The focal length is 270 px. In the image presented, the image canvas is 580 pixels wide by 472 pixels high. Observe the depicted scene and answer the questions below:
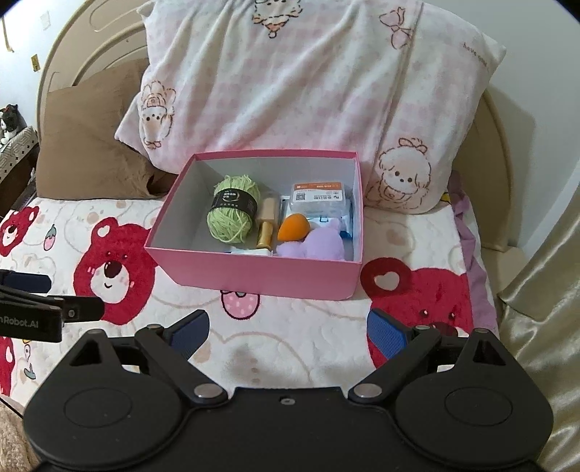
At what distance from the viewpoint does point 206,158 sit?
43.6 cm

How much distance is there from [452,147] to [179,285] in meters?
0.496

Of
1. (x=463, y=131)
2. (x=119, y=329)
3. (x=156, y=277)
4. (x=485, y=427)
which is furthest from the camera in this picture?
(x=156, y=277)

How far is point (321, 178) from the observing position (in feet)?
1.455

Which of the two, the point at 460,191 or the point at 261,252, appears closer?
the point at 261,252

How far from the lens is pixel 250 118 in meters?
0.415

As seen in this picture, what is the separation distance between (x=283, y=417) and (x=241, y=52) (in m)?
0.470

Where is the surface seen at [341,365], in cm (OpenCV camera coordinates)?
(7.0, 14.2, 32.4)

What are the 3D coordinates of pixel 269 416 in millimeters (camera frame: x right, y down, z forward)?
(-4, 34, 50)

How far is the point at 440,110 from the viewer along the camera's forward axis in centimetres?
32.3

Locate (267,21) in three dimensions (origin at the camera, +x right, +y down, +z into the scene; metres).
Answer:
(-0.031, -0.361, 0.307)

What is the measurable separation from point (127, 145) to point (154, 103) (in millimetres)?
130

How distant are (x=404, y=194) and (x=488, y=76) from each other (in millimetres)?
273

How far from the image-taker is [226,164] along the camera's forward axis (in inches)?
17.47

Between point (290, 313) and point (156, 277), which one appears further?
point (156, 277)

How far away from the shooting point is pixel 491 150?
1.444 feet

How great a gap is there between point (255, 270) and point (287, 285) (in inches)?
2.05

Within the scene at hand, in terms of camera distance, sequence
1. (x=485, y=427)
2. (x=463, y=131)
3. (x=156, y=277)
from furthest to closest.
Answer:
(x=156, y=277), (x=463, y=131), (x=485, y=427)

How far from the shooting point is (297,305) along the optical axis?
1.249ft

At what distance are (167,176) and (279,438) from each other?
1.926 ft

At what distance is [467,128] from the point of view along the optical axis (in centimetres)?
33.6

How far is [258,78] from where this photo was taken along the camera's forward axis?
37.3 centimetres

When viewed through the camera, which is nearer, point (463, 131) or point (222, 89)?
point (463, 131)
